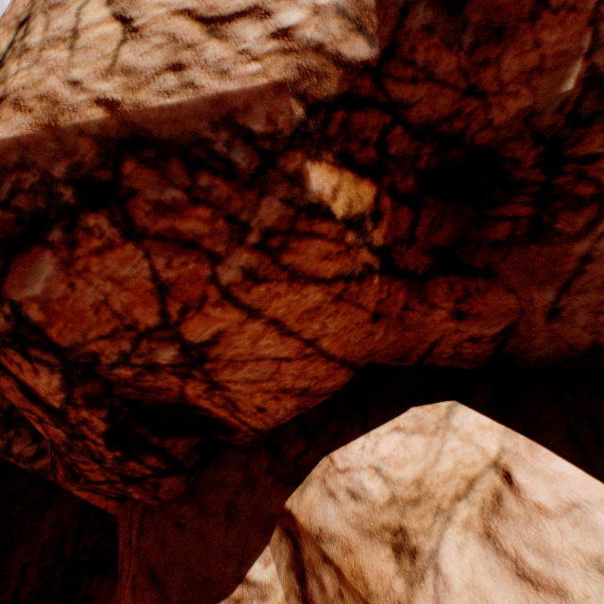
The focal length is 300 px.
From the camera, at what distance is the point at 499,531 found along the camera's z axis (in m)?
2.71

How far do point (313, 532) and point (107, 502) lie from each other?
5.58 m

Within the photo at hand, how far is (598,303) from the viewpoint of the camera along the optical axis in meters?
3.74

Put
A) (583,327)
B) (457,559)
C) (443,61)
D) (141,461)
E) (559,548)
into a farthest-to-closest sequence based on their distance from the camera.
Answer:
(141,461)
(583,327)
(443,61)
(457,559)
(559,548)

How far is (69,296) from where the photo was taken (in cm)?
357

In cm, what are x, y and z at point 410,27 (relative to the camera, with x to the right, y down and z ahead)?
(122, -310, 341)

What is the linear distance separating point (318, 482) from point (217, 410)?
1755 millimetres

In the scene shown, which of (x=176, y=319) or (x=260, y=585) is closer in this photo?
(x=176, y=319)

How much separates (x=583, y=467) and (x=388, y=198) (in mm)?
3388

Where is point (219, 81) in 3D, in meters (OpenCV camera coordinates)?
(-0.82, -2.18, 2.99)

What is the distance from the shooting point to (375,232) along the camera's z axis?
11.9 feet

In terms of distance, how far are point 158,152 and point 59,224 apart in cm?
138

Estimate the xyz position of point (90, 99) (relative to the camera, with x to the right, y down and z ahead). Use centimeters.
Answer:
(-218, -208, 310)

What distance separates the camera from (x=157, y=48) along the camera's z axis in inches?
127

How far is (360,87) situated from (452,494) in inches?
175

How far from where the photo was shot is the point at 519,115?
11.6 ft

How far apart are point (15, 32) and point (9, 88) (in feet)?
4.27

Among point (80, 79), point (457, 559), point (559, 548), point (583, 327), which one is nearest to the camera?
point (559, 548)

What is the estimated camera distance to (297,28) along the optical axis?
9.98 feet

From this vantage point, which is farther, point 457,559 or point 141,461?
point 141,461

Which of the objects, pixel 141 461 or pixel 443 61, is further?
pixel 141 461

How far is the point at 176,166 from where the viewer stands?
315cm

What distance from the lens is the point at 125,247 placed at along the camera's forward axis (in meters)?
3.38
